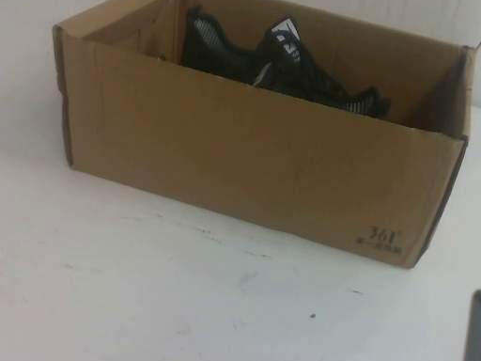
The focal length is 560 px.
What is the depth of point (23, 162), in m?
0.524
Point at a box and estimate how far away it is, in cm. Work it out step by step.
Pixel: (254, 156)
Edges: (55, 65), (461, 162)
Size in the image = √((461 − 55)² + (162 − 65)²) = 417 px
Actual size ≈ 32.7 cm
Distance from the camera = focal length × actual size / size in the image = 560 × 32.7 / 417 = 43.9 cm
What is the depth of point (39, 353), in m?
0.353
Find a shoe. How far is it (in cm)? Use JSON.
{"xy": [282, 62], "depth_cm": 54.2}
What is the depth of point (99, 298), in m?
0.396
